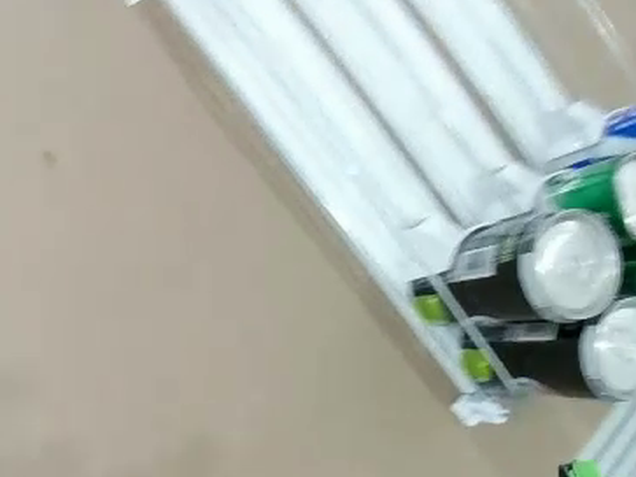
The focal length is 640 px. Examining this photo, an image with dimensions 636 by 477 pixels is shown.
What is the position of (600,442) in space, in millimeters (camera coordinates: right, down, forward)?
(310, 224, 628)

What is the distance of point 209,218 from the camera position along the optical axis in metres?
0.382

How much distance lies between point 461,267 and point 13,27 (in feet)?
1.023

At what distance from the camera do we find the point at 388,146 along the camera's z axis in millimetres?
416

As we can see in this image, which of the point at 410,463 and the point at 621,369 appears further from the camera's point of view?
the point at 410,463

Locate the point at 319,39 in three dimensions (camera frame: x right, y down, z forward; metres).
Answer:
(-0.001, -0.133, 0.411)

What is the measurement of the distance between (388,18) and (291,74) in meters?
0.087

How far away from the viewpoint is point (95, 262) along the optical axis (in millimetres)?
357

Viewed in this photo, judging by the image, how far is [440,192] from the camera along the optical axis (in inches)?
16.72

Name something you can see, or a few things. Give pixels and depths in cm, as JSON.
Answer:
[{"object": "rack", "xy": [353, 99], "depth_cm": 41.2}]

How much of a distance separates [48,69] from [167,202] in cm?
11.5

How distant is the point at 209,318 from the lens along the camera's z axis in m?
0.374

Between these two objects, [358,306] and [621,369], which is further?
[358,306]

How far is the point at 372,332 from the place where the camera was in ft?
1.329

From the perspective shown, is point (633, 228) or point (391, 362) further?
point (391, 362)

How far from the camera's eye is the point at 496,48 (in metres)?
0.455

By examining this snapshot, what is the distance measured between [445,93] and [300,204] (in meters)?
0.134

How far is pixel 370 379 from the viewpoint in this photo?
0.401 m
